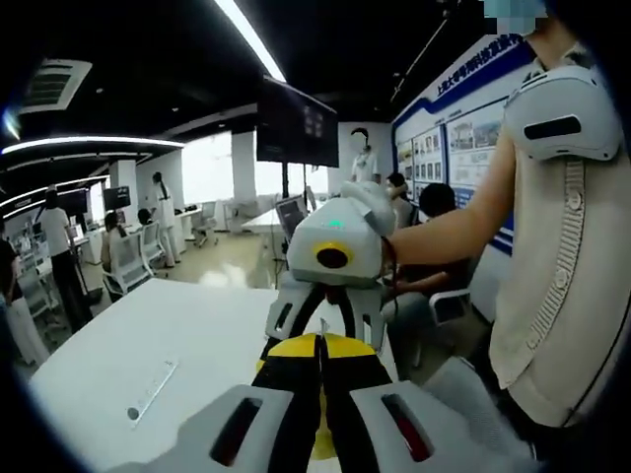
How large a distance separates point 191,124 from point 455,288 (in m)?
5.319

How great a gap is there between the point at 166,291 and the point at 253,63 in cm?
294.1

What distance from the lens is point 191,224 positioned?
4.183 meters

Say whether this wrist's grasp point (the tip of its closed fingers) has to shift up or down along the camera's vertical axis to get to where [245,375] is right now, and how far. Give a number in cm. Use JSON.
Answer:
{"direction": "down", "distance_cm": 29.4}

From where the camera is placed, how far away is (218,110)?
3361mm

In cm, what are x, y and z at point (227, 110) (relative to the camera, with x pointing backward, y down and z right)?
(-346.4, -262.4, -193.5)

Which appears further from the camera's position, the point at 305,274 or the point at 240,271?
the point at 240,271

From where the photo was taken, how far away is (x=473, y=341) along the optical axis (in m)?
1.215

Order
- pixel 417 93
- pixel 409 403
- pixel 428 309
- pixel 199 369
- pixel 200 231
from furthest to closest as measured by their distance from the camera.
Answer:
pixel 200 231 > pixel 417 93 > pixel 428 309 > pixel 199 369 > pixel 409 403

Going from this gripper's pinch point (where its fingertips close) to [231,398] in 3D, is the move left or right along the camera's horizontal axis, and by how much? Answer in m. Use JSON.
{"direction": "left", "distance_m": 0.027}

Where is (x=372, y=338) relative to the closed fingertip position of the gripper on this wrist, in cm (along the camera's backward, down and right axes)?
(-3.0, 3.4, 4.6)

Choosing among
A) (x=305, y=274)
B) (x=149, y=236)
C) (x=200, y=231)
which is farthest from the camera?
(x=200, y=231)

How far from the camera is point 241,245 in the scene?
4125mm

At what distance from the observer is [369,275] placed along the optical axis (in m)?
0.164

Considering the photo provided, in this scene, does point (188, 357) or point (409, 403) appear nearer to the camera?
point (409, 403)

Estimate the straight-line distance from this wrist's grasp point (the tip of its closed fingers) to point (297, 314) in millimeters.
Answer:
49

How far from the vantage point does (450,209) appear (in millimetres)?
1003

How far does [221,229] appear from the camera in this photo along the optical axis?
4774mm

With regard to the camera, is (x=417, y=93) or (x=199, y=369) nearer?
(x=199, y=369)

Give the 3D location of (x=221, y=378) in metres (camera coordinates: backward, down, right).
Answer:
(-0.387, 0.354, -0.245)

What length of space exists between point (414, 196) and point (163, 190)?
4.258 metres

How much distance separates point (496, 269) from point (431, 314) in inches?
39.99

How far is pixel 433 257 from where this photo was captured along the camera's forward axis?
0.281 metres

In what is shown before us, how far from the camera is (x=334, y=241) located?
0.480 feet

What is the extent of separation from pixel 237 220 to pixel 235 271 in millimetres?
2126

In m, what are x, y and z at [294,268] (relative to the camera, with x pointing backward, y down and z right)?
(-0.170, 0.026, -0.021)

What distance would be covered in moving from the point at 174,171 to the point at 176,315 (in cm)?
571.8
